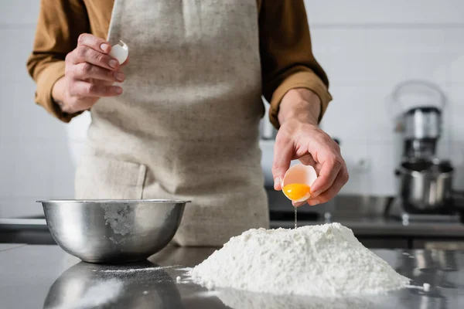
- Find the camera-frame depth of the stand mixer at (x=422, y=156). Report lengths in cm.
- The stand mixer at (x=422, y=156) sits about 257.9 centimeters away.
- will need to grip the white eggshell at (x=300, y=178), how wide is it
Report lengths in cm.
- It's about 5.1 centimeters across.
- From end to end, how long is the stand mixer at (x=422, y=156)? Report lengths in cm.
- Looks like 45.3 centimeters.
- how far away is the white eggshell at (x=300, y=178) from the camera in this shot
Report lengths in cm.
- Maybe 115.7 centimeters.
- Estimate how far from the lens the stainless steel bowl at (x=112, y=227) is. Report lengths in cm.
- Looks like 108.1 centimeters.
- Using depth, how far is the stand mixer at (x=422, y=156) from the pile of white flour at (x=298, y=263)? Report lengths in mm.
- Straight line: 1674 millimeters.
